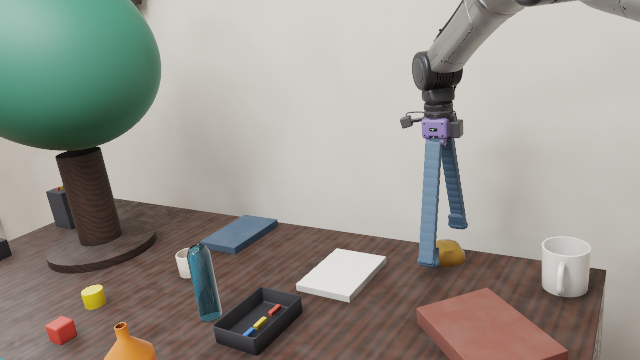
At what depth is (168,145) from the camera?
2.133m

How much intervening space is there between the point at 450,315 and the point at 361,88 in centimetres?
83.3

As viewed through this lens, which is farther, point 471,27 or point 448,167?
point 448,167

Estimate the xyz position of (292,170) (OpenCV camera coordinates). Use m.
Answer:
(-0.099, -0.034, 1.823)

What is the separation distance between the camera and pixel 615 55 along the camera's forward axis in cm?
119.2

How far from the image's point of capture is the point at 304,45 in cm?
162.7

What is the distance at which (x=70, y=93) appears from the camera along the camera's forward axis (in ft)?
3.851

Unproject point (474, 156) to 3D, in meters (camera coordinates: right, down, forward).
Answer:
(0.443, -0.067, 1.452)

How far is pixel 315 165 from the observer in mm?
1762

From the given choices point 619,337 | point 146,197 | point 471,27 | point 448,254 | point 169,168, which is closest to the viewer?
point 471,27

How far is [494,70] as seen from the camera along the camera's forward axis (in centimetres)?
134.6

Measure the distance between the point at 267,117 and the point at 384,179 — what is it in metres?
0.484

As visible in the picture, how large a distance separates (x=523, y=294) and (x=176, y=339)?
717 millimetres

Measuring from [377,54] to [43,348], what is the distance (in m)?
1.135

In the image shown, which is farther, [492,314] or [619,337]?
[619,337]

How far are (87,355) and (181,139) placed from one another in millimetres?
1187

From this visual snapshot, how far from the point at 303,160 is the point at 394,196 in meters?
0.355

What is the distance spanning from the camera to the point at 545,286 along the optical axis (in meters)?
1.039

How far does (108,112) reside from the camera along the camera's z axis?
1.247 metres

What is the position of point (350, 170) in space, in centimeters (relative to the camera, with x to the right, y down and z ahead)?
(10.2, -3.2, 169.2)

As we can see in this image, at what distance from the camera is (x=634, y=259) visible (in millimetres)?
1318

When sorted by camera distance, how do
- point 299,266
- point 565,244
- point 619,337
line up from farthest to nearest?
point 619,337
point 299,266
point 565,244

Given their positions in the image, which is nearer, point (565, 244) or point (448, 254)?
point (565, 244)
